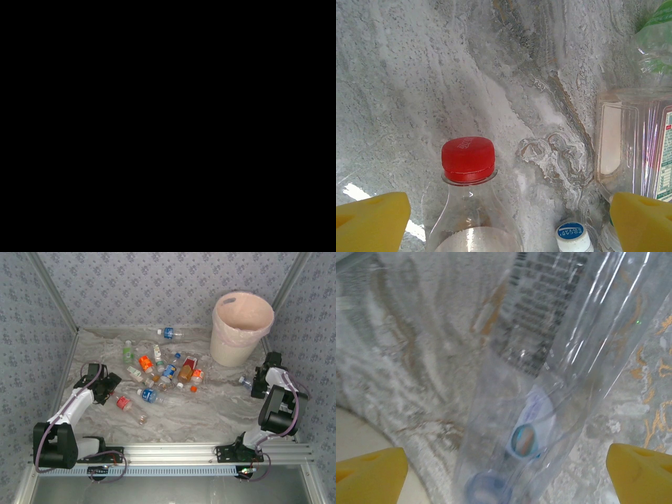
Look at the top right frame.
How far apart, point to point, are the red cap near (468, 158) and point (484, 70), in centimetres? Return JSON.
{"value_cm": 6.8}

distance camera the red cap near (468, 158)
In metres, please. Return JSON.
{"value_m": 0.106}

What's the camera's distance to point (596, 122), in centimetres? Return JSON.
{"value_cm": 19.8}

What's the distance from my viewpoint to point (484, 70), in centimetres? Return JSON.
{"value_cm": 14.5}

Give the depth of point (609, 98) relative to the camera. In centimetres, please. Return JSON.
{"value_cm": 17.8}

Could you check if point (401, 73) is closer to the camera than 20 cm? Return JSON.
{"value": true}

